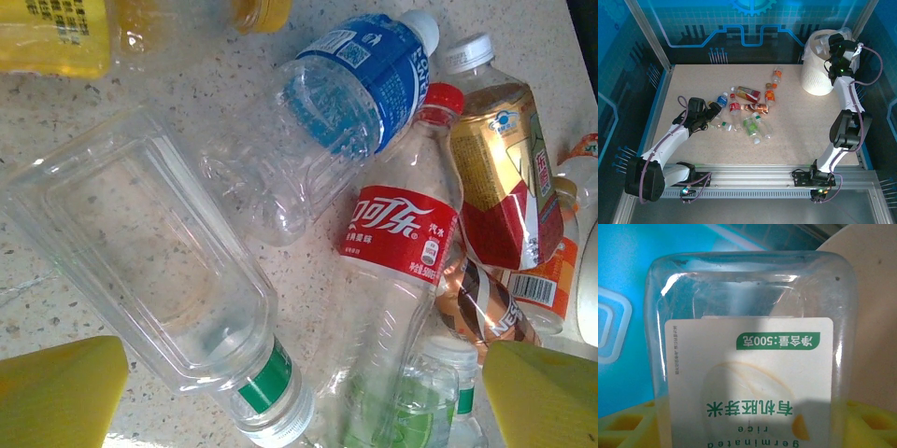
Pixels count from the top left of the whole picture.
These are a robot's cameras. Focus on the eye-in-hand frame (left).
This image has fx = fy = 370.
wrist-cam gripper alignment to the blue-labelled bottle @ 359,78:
Right 2.4cm, then up 5.7cm.
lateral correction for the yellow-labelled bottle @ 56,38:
Left.
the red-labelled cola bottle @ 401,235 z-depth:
20.0cm.
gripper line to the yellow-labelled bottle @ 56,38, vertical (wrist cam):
Up 7.3cm.
